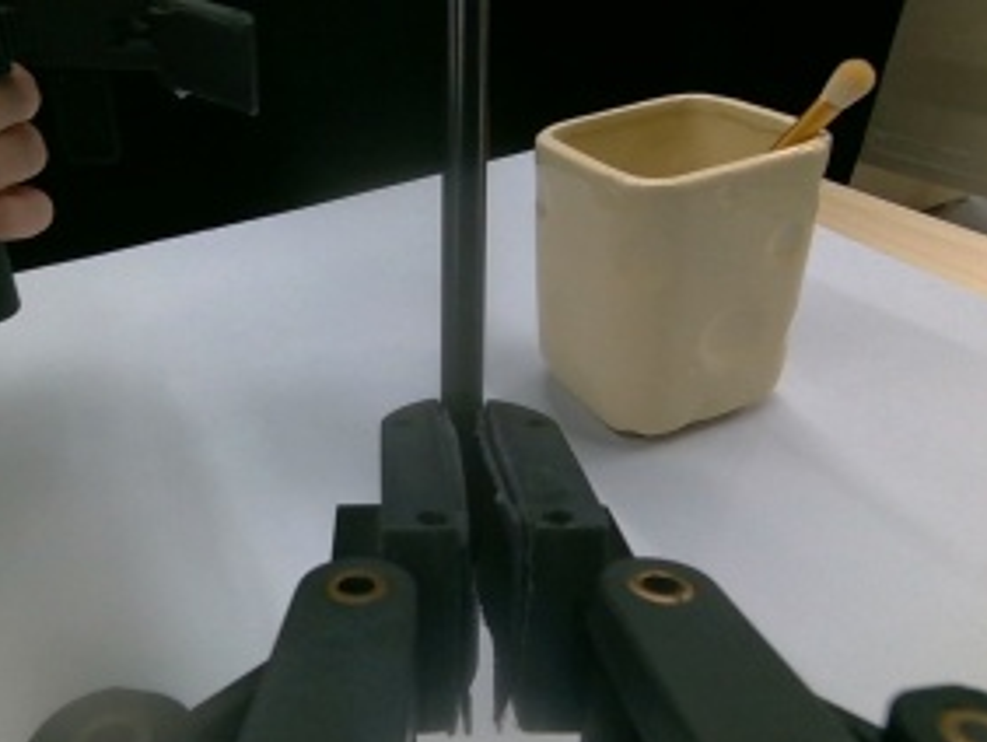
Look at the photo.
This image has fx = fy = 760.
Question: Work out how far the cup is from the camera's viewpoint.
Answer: 0.244 m

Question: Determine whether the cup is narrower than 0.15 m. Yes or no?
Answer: yes

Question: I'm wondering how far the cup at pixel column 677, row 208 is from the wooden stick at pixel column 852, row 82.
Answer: 0.067 m

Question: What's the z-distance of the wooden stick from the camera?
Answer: 0.239 m

